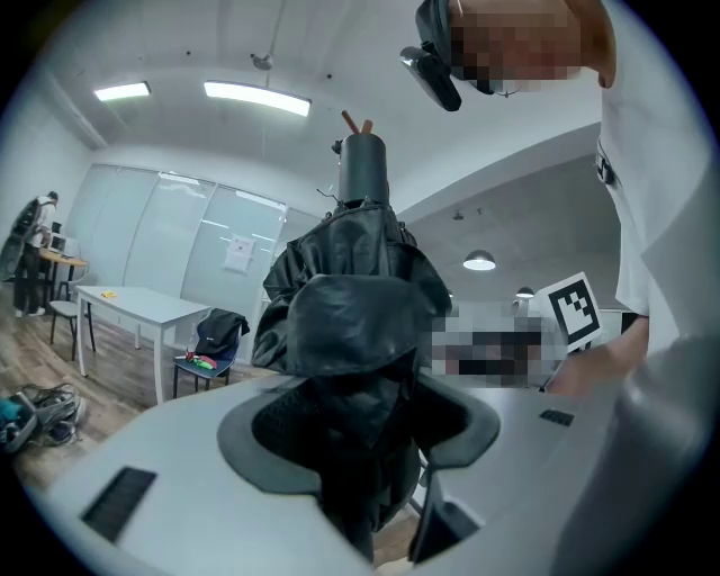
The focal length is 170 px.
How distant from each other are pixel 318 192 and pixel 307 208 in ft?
1.103

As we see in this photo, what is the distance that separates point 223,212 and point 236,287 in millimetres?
1101

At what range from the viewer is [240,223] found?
2.022 meters

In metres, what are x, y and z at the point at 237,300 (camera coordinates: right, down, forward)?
(-1.652, 0.184, 2.034)

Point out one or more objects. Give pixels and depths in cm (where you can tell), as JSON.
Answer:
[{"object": "umbrella", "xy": [354, 304]}, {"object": "chair", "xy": [225, 367], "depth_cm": 115.1}, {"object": "white table", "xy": [136, 302]}]

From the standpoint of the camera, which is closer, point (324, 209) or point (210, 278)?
point (210, 278)

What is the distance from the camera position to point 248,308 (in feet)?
6.869

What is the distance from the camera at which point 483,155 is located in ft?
2.496

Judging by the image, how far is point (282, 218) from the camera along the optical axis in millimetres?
2305

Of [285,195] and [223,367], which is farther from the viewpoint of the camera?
[285,195]

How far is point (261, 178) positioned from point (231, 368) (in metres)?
2.721

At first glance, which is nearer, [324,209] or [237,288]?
[237,288]

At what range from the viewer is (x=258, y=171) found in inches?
80.58

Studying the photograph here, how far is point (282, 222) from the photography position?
7.564 ft

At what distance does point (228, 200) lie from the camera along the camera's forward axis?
192.1 cm

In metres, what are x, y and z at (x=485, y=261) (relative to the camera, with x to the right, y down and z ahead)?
(1.786, -0.367, 2.049)

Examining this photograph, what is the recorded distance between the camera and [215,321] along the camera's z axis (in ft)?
4.193

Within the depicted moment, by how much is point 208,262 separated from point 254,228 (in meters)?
0.795
